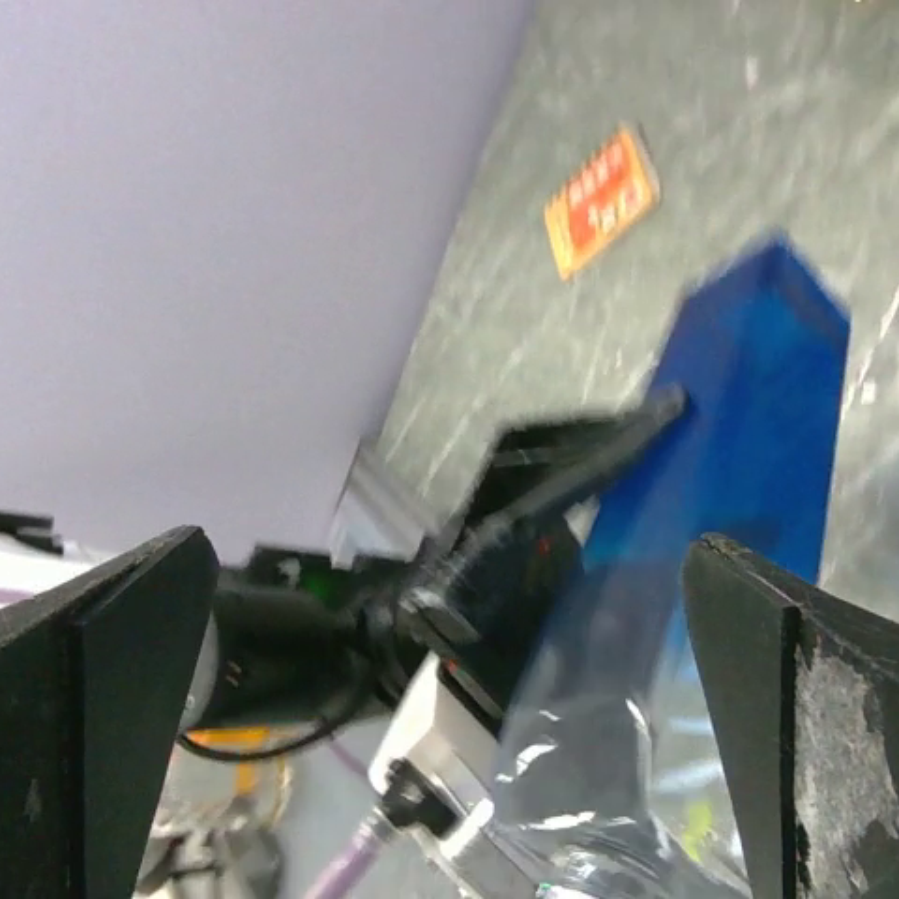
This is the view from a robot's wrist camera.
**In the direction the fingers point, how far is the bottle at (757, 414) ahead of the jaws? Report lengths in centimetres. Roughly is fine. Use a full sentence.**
Projected onto the approach axis, the distance from the fingertips to the bottle at (757, 414) comes to 11 centimetres.

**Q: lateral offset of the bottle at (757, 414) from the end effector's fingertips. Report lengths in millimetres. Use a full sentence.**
To be in line with the bottle at (757, 414), the fingertips should slide 104 millimetres to the right.

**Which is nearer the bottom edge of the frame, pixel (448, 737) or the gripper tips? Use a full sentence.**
Pixel (448, 737) is nearer the bottom of the frame than the gripper tips.

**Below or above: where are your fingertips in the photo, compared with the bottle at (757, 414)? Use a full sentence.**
The fingertips appear below the bottle at (757, 414) in the photo.

